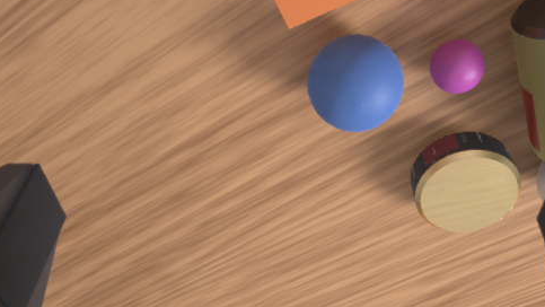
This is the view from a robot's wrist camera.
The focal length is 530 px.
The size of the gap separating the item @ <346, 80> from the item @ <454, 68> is 2cm.
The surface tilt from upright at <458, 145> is 0 degrees.
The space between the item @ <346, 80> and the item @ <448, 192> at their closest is 6cm.
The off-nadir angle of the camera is 35 degrees.
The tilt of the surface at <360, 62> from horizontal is 51 degrees.
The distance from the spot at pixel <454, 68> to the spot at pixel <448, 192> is 11cm.
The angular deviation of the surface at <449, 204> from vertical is 90 degrees.
